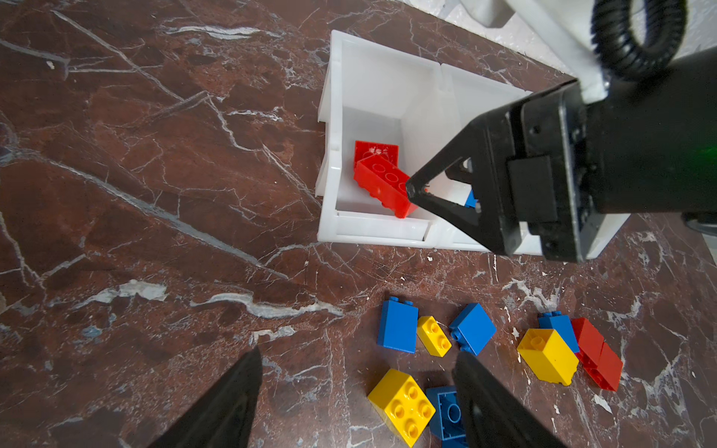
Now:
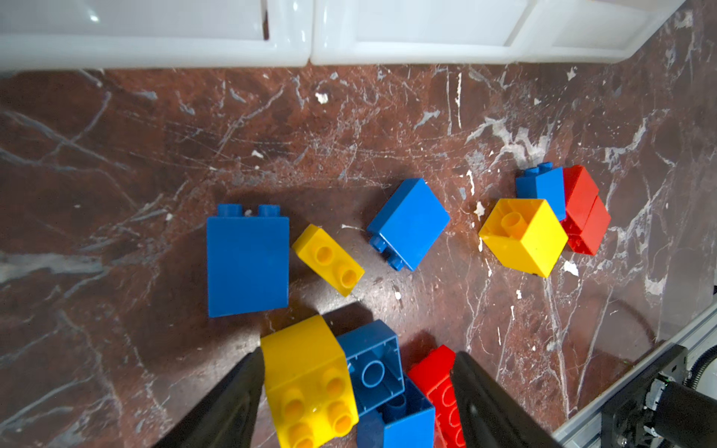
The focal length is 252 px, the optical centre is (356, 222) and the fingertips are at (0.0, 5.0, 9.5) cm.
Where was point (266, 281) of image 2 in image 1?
[406, 334]
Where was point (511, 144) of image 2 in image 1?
[531, 296]
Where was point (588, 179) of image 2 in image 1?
[591, 327]
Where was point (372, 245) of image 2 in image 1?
[453, 335]
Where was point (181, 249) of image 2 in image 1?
[369, 314]
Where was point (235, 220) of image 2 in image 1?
[398, 303]
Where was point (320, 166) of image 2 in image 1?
[427, 288]
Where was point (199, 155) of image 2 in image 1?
[382, 275]
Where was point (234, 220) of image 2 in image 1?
[398, 303]
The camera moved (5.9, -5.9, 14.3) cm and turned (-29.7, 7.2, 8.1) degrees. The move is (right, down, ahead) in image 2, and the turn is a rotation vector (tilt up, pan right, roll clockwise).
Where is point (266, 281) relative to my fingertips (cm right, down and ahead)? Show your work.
In image 1: (406, 334)
Lens distortion: small
With the camera's turn undone = (406, 334) rotated by (29.7, -7.2, -8.1) degrees = (376, 191)
Disparity in x = 376 - 266 = 110 px
Pixels from centre = 376 - 356 = 20 px
Depth = (focal length * move right - pixels from centre * move ahead) / disparity = (252 * 5.9 - 20 * 14.3) / 110 = (1486.8 - 286) / 110 = 1200.8 / 110 = 10.9 cm
Right of the camera ≈ -3.9 cm
Down from the camera ≈ 2.4 cm
From the fingertips = (right, down, depth) - fingertips = (-3.9, 2.4, 10.9) - (0.0, 5.0, 9.5) = (-3.9, -2.6, 1.4) cm
Would closing now pinch that exact spot? no
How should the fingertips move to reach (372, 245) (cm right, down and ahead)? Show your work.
In image 1: (453, 335)
Lens distortion: small, but non-square pixels can throw off triangulation
Depth by eye ≈ 13.9 cm
Right of the camera = (x - centre x) * depth / focal length = (372 - 356) * 13.9 / 252 = 0.9 cm
Down from the camera = (y - centre y) * depth / focal length = (245 - 222) * 13.9 / 252 = 1.3 cm
From the fingertips = (right, down, depth) - fingertips = (0.9, 1.3, 13.9) - (0.0, 5.0, 9.5) = (0.9, -3.7, 4.4) cm
Would closing now pinch that exact spot? no
